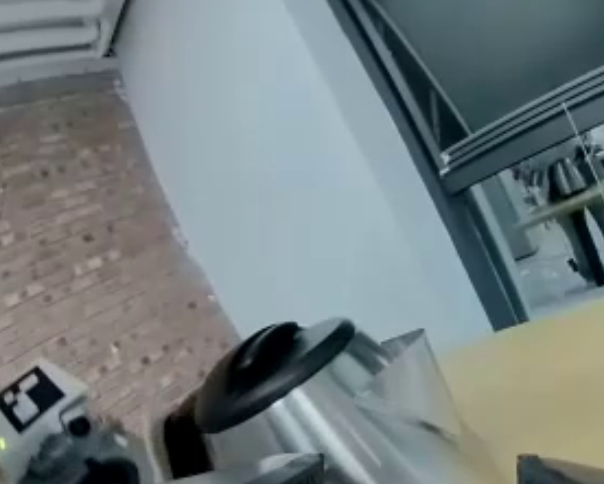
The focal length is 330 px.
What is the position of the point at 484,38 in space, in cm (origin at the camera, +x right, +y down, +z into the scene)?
(56.6, -73.4, 95.5)

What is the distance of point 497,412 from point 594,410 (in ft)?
0.384

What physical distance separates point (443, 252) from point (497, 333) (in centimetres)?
46.4

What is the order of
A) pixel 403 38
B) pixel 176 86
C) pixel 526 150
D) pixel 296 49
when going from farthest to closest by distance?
pixel 176 86 → pixel 403 38 → pixel 296 49 → pixel 526 150

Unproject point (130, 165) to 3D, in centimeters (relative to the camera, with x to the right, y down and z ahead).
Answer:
(-87.9, -39.4, 173.1)

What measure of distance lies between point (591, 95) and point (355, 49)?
0.739 meters

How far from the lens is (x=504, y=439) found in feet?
0.836

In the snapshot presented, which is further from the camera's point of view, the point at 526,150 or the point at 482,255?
the point at 482,255

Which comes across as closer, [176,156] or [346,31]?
[346,31]

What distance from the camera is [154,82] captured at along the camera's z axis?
157.9 cm

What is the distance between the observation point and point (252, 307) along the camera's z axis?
1471 mm

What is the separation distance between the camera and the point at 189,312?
1.604 m

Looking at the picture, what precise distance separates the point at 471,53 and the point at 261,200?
897mm

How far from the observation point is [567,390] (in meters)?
0.251

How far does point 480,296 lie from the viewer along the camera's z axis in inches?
37.03

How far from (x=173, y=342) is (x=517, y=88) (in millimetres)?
1722

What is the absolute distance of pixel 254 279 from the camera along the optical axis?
138.5cm

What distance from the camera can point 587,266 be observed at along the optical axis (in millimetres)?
1350

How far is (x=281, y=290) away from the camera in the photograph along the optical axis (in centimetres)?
127.5

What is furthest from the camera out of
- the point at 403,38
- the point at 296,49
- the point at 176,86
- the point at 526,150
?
the point at 176,86

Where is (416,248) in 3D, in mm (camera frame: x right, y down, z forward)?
(301, 13, 849)

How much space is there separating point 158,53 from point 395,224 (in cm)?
139.0

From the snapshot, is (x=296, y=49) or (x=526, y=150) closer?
(x=526, y=150)
